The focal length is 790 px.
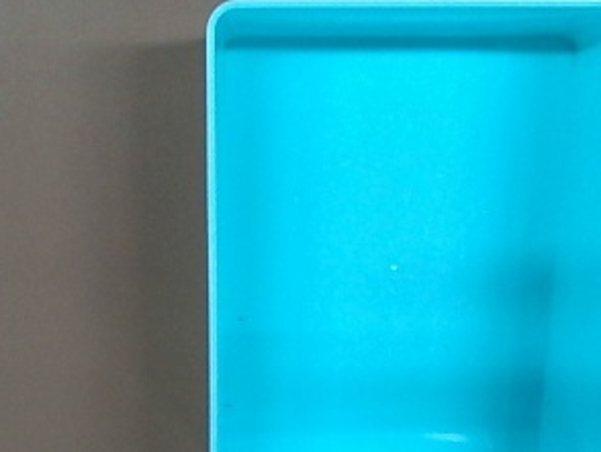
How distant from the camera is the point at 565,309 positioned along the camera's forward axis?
20.66 inches

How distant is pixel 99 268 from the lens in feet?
1.633

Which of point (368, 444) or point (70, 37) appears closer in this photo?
point (70, 37)

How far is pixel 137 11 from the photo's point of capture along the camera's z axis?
0.476m

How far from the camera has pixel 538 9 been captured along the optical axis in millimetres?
416

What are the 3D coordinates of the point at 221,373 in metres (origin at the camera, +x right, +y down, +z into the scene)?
(-0.053, 0.098, 0.519)

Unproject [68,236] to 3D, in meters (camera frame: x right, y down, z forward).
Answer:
(-0.148, 0.006, 0.492)

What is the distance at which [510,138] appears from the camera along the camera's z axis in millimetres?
518

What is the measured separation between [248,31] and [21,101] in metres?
0.145

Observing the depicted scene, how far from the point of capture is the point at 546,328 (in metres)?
0.541

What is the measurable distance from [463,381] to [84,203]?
276mm

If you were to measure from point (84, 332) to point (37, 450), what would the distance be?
91 mm

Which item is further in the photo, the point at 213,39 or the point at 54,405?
the point at 54,405

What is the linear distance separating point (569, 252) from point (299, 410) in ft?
0.658

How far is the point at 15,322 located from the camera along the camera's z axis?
0.496m

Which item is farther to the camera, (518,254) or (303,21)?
(518,254)

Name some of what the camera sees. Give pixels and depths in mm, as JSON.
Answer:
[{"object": "bin", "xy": [440, 291], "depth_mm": 528}]

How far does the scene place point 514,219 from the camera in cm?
52.6
